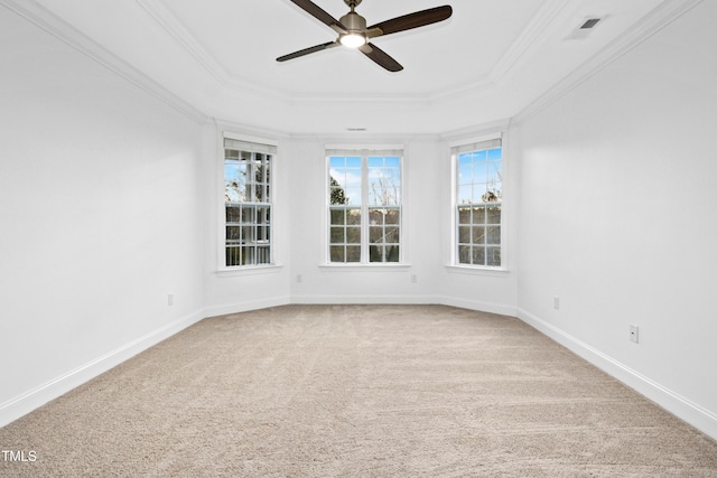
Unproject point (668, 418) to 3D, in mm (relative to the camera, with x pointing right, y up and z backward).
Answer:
(1835, -1062, -2375)

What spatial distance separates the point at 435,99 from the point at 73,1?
3.42m

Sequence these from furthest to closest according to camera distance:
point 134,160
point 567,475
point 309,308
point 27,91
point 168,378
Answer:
point 309,308, point 134,160, point 168,378, point 27,91, point 567,475

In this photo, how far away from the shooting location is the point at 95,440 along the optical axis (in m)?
2.13

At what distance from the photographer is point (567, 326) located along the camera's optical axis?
3.82 m

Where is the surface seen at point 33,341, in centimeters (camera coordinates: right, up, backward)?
(-206, -65, -254)

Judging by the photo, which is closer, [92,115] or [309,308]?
[92,115]

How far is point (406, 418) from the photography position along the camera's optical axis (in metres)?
2.38

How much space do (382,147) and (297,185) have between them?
4.56 ft

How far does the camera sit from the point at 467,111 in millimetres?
4844

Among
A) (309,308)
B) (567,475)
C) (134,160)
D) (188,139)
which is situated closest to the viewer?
(567,475)

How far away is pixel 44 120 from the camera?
2.63 m

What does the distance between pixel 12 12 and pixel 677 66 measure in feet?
13.1

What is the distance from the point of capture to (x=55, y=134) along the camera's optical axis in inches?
107

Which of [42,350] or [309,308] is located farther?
[309,308]

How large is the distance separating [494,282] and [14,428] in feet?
16.0

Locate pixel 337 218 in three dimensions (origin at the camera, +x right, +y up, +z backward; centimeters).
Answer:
(-32, 31, -610)

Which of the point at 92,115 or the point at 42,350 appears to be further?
the point at 92,115

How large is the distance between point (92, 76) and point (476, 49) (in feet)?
10.3

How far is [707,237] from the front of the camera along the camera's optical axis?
2.23 meters

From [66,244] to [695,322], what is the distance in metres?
4.07

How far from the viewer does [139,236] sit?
3.71 m

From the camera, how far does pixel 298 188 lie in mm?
5930
